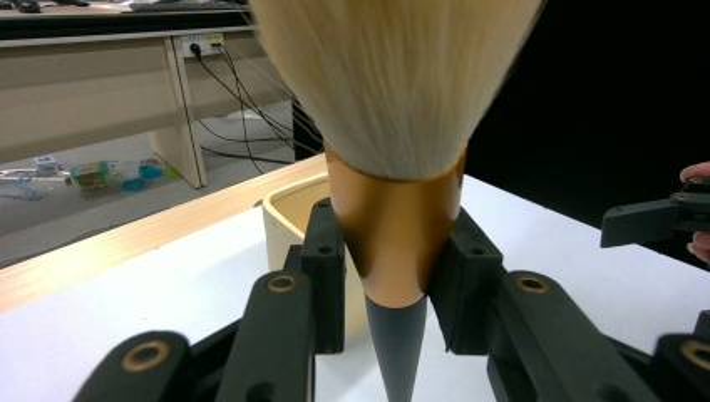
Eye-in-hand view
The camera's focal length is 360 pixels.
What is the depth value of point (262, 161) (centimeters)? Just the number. 195
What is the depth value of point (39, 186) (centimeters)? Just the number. 165
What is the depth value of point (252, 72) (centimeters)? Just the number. 162
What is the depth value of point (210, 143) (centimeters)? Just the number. 211
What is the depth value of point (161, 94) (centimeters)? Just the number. 143
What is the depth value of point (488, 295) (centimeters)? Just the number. 8
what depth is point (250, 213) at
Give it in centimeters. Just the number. 44
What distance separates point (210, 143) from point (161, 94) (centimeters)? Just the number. 69
